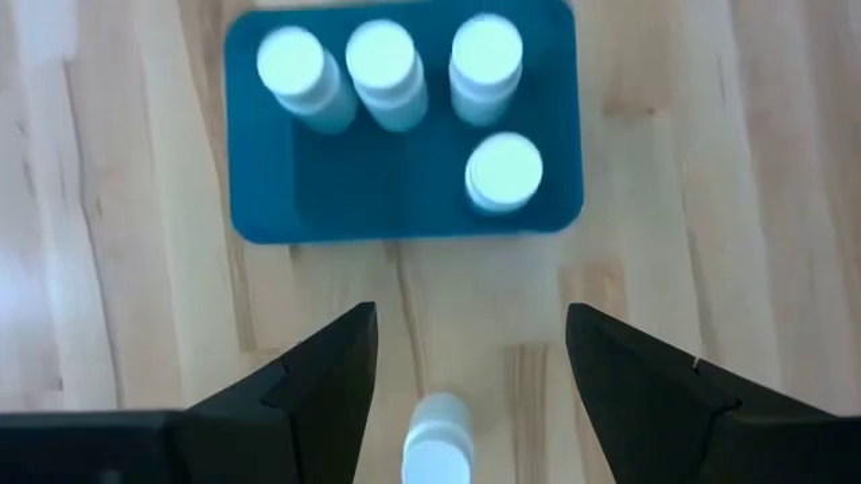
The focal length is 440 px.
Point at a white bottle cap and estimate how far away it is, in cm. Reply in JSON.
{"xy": [437, 445], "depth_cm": 22.0}
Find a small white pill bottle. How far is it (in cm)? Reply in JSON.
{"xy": [297, 66], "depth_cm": 22.3}
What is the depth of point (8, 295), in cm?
30.7
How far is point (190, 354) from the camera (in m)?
0.300
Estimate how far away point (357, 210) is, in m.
0.293
